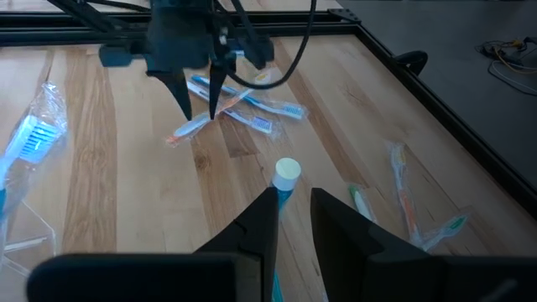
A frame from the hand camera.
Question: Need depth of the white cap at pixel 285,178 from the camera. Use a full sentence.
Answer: Measured from the camera, the white cap at pixel 285,178 is 23.0 centimetres away.

